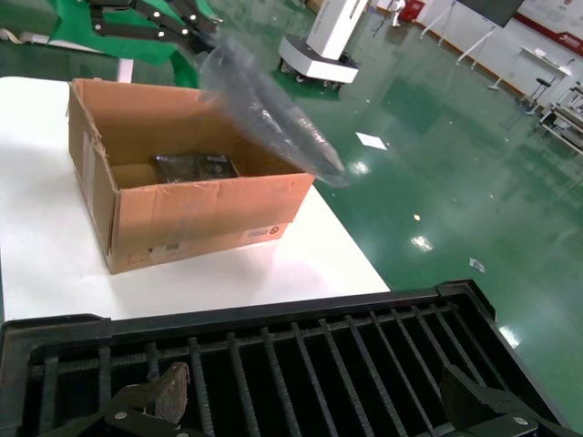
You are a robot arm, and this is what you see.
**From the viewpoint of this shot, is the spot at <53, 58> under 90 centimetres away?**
No.

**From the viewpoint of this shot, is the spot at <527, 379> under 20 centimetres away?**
No.

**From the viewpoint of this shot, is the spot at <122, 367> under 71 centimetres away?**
Yes.

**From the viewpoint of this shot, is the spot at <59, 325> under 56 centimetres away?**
Yes.

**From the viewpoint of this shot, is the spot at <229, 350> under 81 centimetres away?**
Yes.

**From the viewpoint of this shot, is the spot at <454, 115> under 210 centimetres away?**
No.

